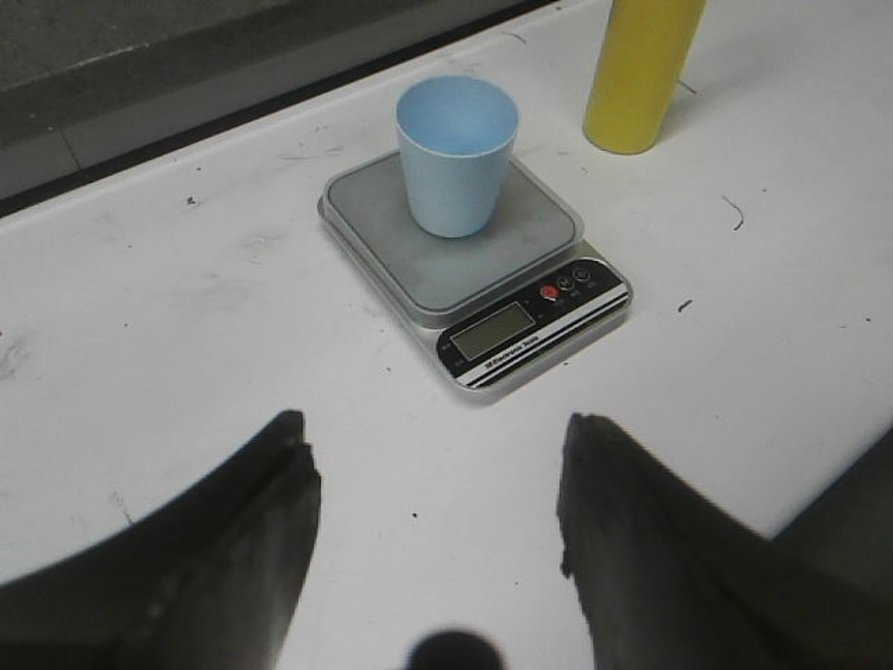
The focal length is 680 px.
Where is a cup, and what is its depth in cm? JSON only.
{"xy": [456, 122], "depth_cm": 44.7}
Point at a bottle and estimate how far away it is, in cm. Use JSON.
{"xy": [649, 34], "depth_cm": 48.3}
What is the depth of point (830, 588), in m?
0.070
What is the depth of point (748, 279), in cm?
50.0
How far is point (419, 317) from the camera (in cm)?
43.1
